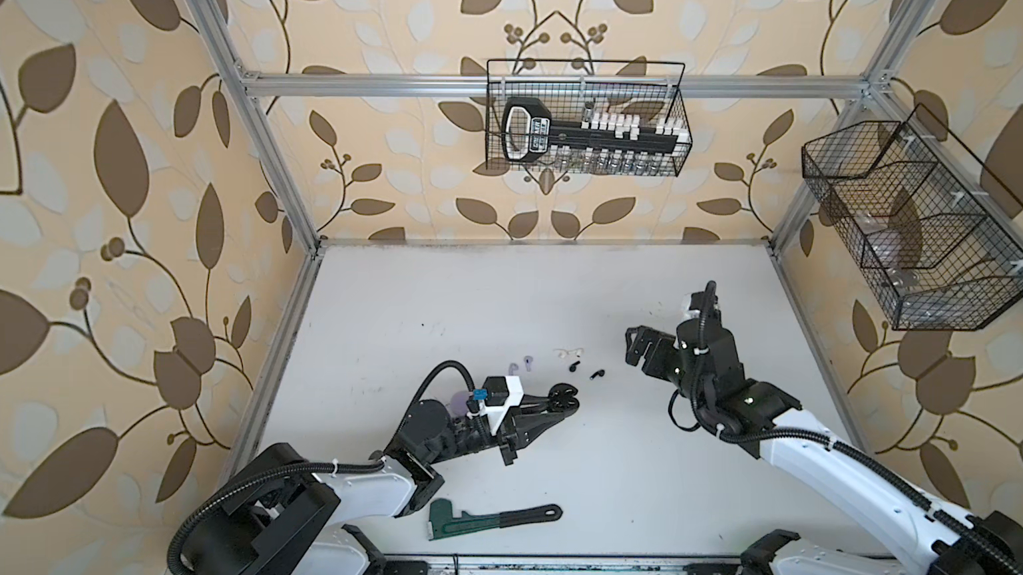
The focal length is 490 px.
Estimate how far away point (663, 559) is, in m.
0.778
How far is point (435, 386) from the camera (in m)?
0.734
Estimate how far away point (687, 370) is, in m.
0.637
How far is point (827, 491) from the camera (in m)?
0.501
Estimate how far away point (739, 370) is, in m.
0.623
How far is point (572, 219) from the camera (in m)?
1.206
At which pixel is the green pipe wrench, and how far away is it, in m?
(443, 522), 0.801 m
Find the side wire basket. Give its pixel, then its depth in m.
(911, 209), 0.812 m
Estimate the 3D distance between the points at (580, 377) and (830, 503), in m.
0.529
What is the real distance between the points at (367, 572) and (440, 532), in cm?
16.9
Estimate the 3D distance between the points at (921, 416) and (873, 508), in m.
0.516
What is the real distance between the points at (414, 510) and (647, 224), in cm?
86.4
